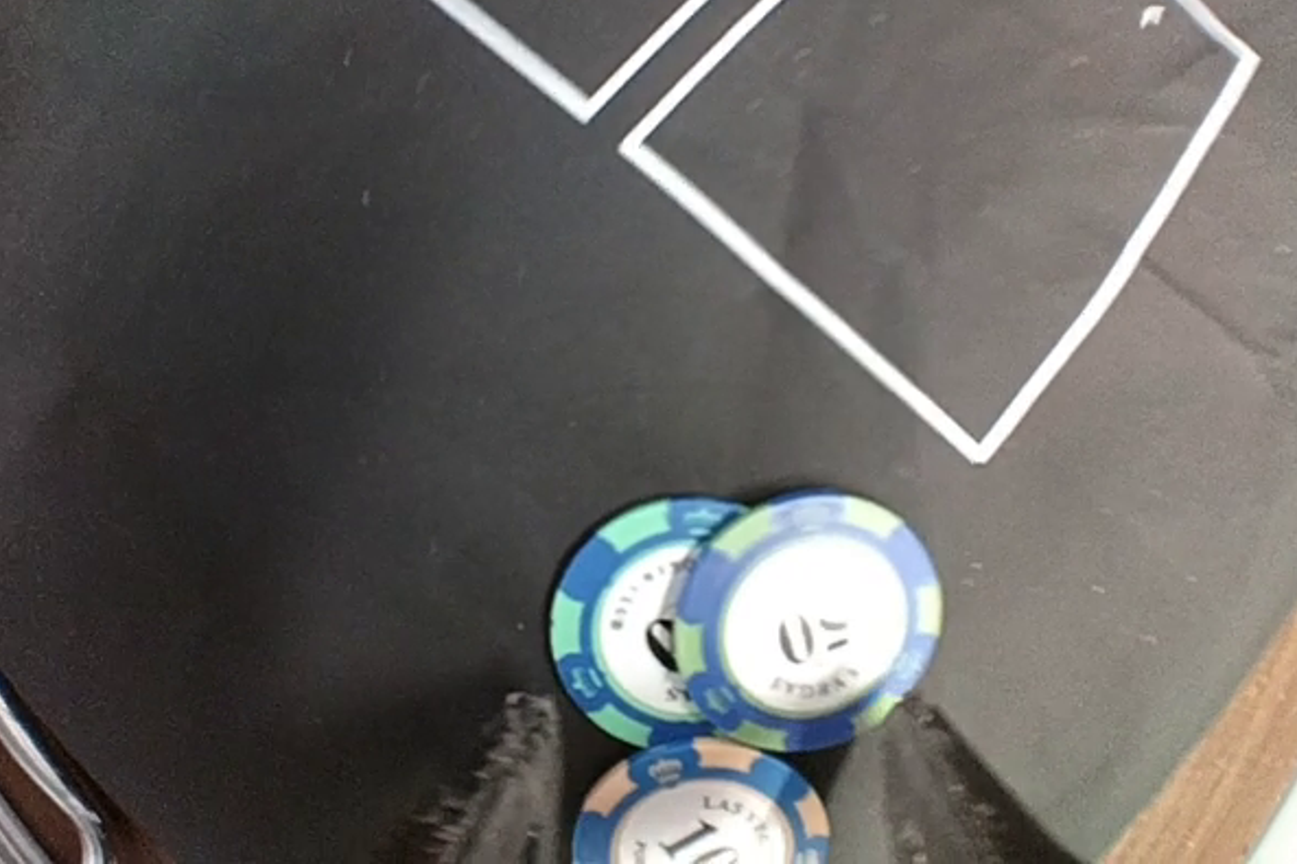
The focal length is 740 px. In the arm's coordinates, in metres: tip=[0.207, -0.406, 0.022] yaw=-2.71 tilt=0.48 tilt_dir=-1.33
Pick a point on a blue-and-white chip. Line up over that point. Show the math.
Blue-and-white chip: pixel (617, 591)
Where the gripper would land: (718, 724)
Error right in the picture ≈ -0.014 m
Error up in the picture ≈ 0.021 m
Picture right, in the arm's axes = (cos(yaw), sin(yaw)) = (cos(-2.71), sin(-2.71)) = (-0.908, -0.418)
Picture up, in the arm's axes = (-sin(yaw), cos(yaw)) = (0.418, -0.908)
Move = error right · picture right + error up · picture up = -0.014 · (-0.908, -0.418) + 0.021 · (0.418, -0.908) = (0.021, -0.013) m
Goal = tip + move = (0.207, -0.406) + (0.021, -0.013) = (0.228, -0.419) m
Length of the move = √(0.021² + (-0.013)²) = 0.025 m
Lined up before moving (within 0.02 m)? 0.025 ≥ 0.02, so no
